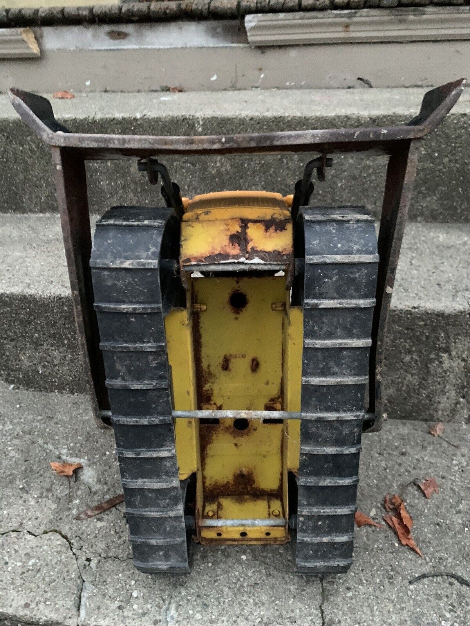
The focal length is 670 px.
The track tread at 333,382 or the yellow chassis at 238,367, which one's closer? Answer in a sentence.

Looking at the yellow chassis at 238,367 and the track tread at 333,382, what sits nearer the lens is the track tread.

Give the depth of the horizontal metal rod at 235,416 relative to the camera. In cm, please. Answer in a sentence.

From the lens, the horizontal metal rod at 235,416 is about 48.6 centimeters away.

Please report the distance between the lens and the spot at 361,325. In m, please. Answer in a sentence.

The camera is separated from the spot at 361,325 by 0.455 meters.

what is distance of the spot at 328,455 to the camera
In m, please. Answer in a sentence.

The z-distance from the camera to the spot at 328,455 is 0.486 meters.

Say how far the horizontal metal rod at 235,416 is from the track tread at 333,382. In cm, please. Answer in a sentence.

The straight-line distance between the horizontal metal rod at 235,416 and the track tread at 333,382 is 7.6 centimeters.

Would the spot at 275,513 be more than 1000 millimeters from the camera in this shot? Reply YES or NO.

NO

